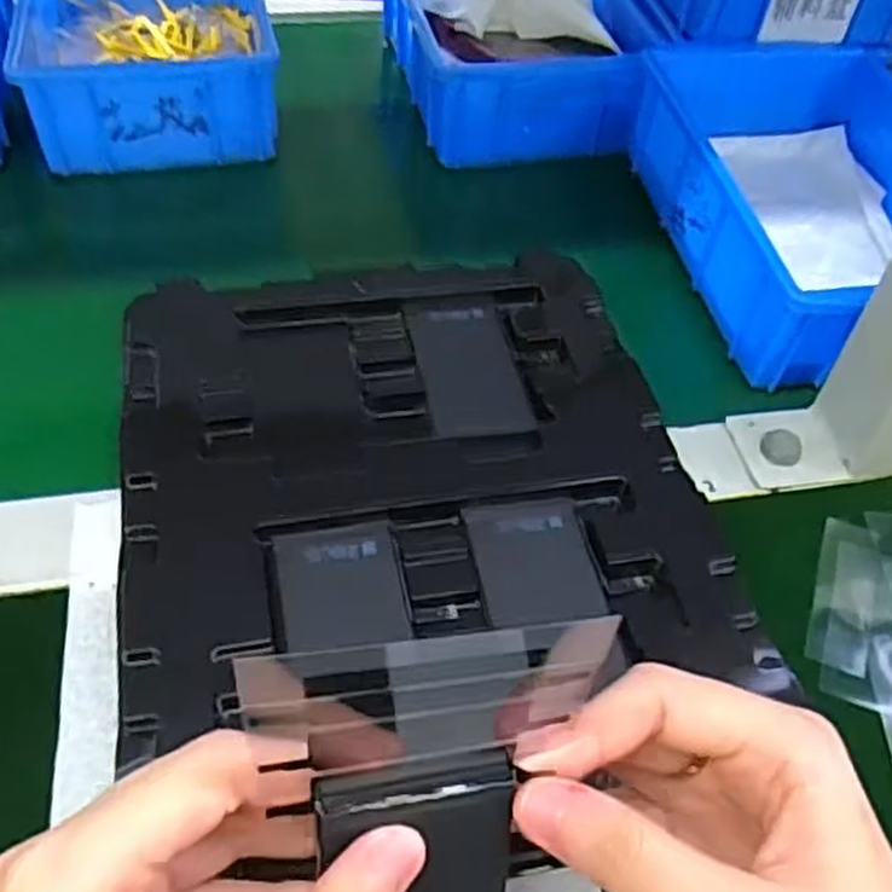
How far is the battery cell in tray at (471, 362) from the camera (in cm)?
40.7
